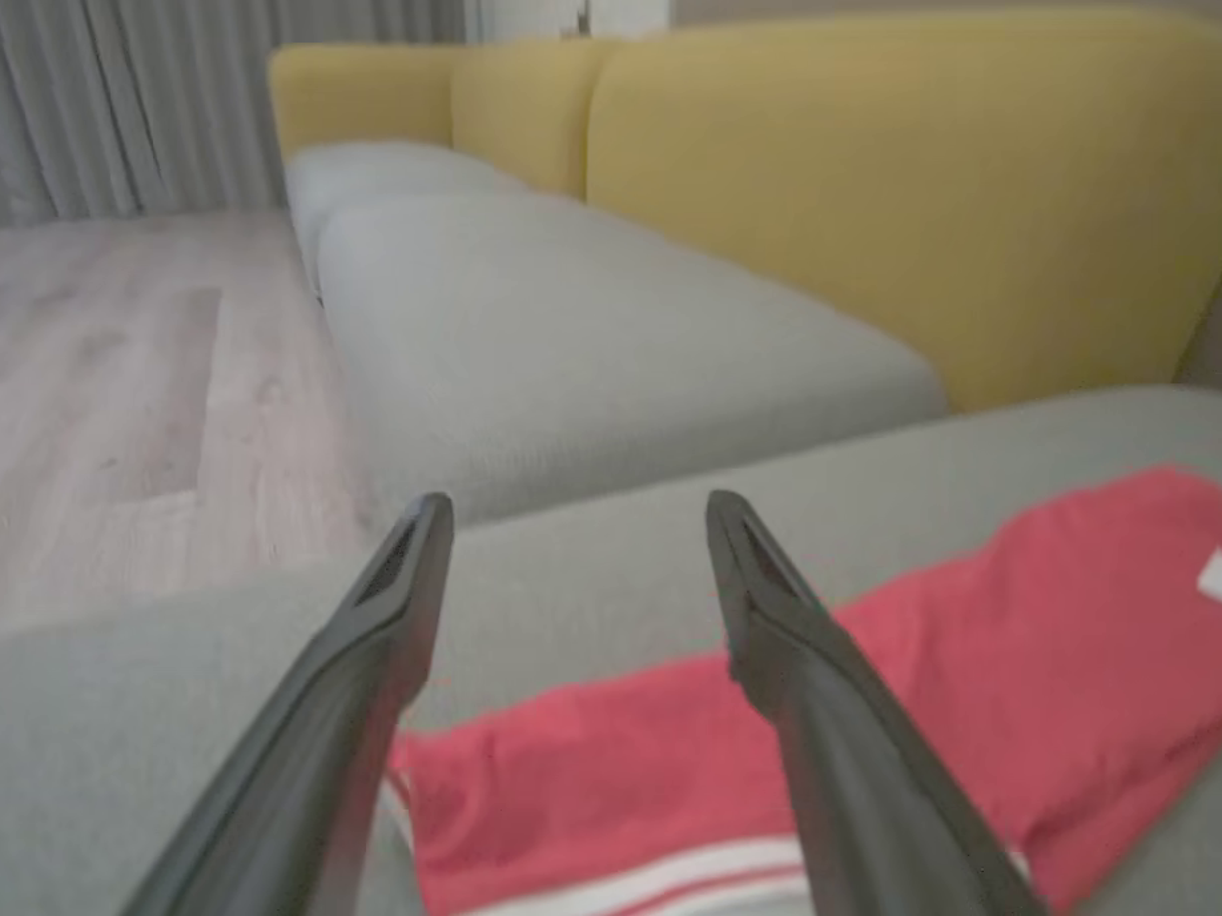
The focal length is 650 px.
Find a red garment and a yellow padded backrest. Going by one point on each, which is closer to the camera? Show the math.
Red garment: pixel (1078, 674), depth ≈ 24.1 cm
Yellow padded backrest: pixel (979, 168), depth ≈ 65.6 cm
Compare the depths: 24.1 < 65.6
Answer: red garment
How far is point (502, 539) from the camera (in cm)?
35.8
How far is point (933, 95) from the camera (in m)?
0.693
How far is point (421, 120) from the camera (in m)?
2.365
